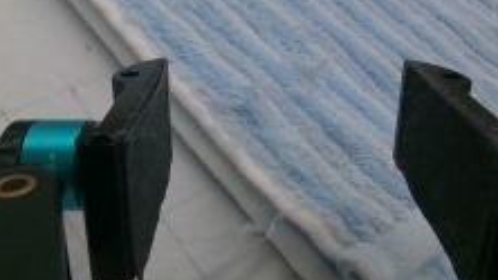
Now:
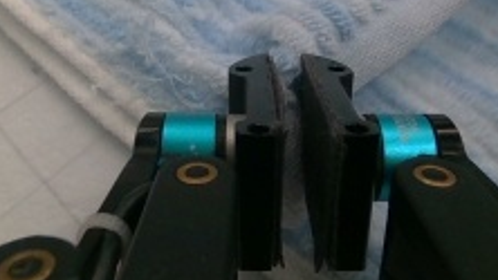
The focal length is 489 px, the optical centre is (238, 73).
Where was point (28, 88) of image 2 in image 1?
hidden
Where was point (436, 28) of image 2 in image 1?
hidden
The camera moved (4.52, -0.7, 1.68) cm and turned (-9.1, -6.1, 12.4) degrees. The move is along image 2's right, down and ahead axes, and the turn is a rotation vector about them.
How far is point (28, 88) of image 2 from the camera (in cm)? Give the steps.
Match in image 1: hidden, so can't triangulate
Estimated depth ≈ 12.7 cm
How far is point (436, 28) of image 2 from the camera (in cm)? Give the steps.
Match in image 1: hidden, so can't triangulate
Estimated depth ≈ 13.2 cm
